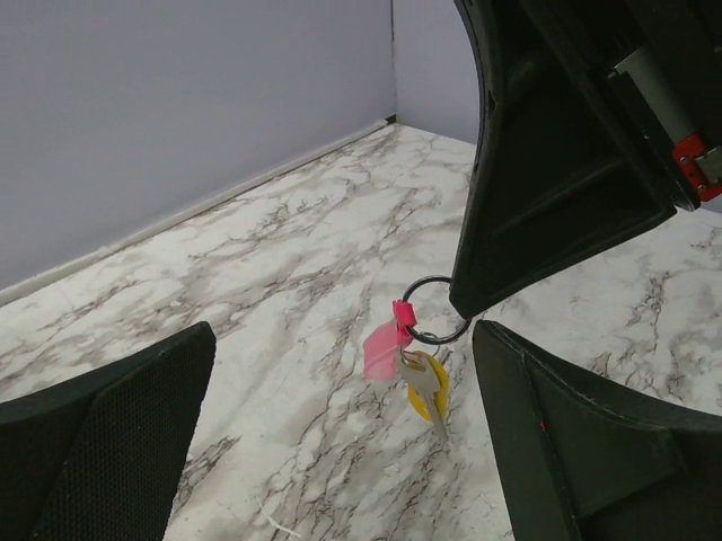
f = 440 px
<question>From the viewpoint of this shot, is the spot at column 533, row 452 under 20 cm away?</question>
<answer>Yes</answer>
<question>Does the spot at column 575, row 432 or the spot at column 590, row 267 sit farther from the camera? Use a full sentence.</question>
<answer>Between the spot at column 575, row 432 and the spot at column 590, row 267, the greater distance from the camera belongs to the spot at column 590, row 267.</answer>
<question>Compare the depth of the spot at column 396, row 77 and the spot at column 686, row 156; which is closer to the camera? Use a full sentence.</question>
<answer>Measured from the camera, the closer of the spot at column 396, row 77 and the spot at column 686, row 156 is the spot at column 686, row 156.</answer>
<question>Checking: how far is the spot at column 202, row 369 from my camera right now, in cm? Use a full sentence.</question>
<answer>In camera coordinates, the spot at column 202, row 369 has a depth of 13.6 cm.</answer>
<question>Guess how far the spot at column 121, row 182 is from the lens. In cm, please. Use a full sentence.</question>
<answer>The spot at column 121, row 182 has a depth from the camera of 54.7 cm.</answer>
